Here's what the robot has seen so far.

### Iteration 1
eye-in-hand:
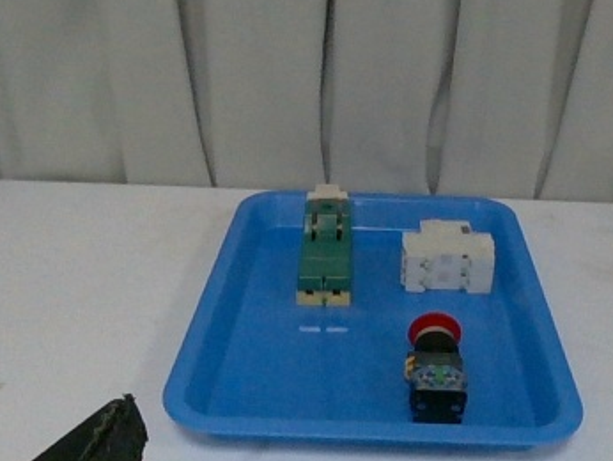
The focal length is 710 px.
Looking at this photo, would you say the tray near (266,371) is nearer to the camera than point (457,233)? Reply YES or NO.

YES

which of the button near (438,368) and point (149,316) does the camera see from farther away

point (149,316)

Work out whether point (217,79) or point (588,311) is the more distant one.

point (217,79)

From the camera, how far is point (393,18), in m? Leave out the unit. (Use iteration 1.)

0.643


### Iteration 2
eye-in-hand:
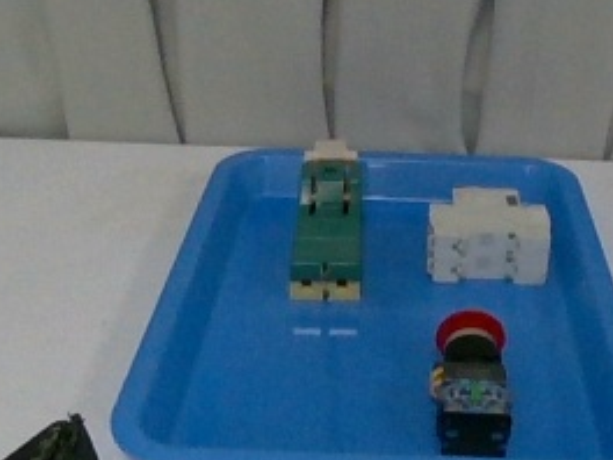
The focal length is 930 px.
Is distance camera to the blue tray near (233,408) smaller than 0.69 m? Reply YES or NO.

YES

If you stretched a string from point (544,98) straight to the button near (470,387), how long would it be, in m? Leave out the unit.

0.323


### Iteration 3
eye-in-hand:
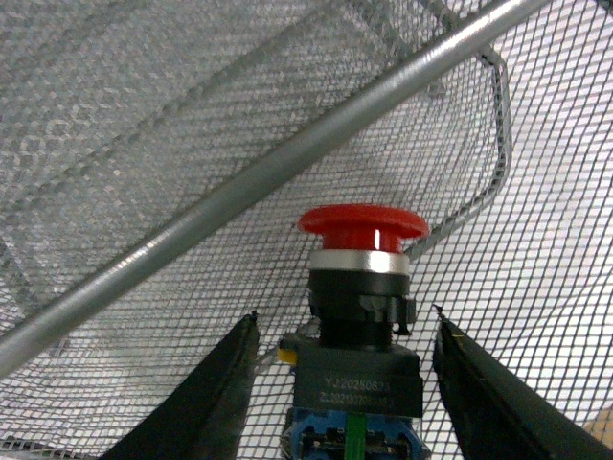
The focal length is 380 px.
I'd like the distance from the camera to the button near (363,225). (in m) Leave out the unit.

0.090

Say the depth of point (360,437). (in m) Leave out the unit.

0.083

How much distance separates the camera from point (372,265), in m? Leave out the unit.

0.088


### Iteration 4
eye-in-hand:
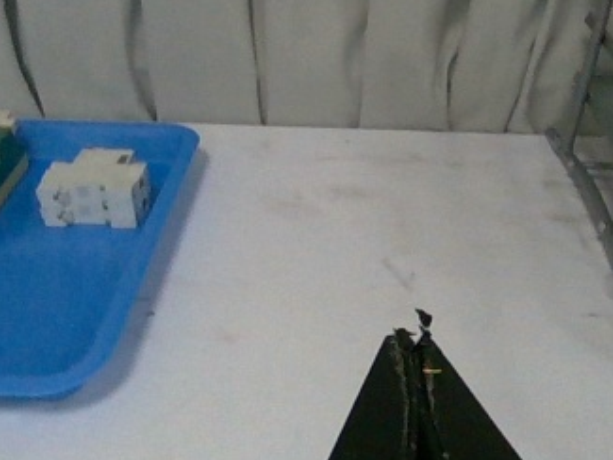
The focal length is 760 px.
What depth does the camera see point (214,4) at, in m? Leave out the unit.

0.655

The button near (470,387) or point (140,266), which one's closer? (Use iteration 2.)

button near (470,387)

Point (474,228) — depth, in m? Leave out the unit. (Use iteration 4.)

0.597

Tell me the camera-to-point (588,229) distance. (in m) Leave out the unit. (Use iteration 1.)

0.686

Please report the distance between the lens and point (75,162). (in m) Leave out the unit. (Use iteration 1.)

0.778

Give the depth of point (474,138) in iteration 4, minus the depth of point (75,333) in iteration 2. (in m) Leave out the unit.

0.166

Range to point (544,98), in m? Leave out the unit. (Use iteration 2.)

0.704

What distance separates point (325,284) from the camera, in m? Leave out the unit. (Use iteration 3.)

0.090

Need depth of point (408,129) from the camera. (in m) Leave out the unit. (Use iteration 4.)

0.733

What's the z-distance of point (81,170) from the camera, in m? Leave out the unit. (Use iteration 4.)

0.598

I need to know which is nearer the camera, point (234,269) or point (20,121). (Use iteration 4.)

point (234,269)

